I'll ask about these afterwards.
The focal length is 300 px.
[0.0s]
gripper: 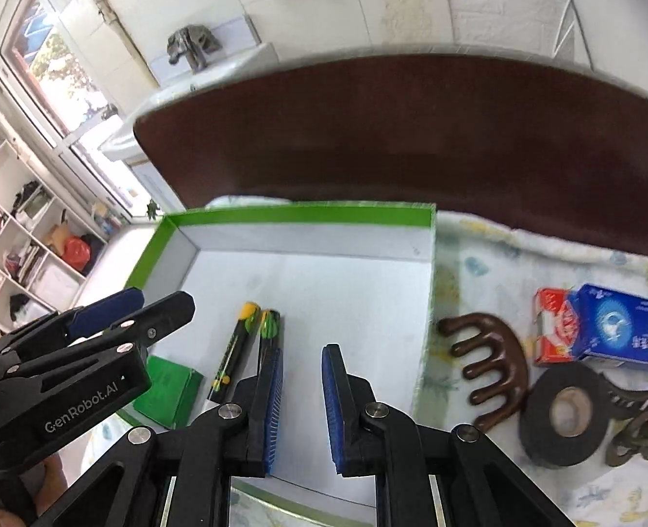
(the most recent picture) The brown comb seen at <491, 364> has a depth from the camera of 17.5 cm.
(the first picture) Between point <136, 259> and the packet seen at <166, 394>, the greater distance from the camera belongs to point <136, 259>.
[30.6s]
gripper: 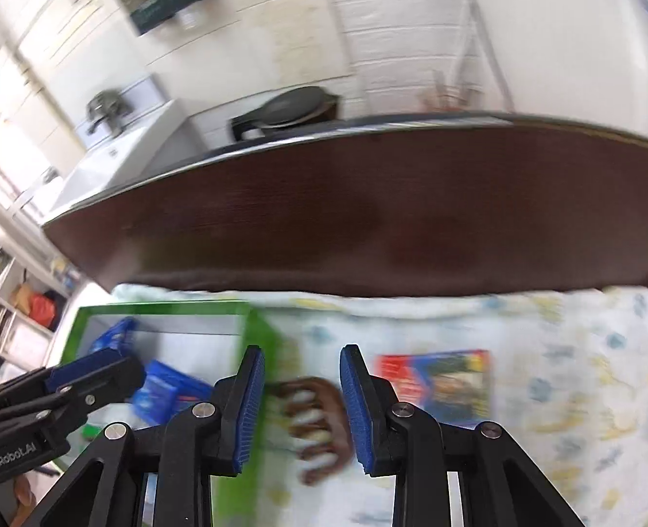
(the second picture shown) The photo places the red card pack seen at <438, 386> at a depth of 19.2 cm.
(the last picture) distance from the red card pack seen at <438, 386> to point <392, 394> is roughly 12.9 cm
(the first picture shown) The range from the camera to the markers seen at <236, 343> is 24.0 cm.
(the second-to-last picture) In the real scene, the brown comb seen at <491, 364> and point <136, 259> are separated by 179.7 cm, point to point.
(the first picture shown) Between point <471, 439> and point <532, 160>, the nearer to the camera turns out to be point <471, 439>.
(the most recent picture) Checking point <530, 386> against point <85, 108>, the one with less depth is point <530, 386>.
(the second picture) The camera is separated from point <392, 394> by 8.7 cm.
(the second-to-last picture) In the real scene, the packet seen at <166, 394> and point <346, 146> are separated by 25.8 cm, point to point.
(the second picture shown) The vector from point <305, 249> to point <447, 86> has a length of 58.9 cm.
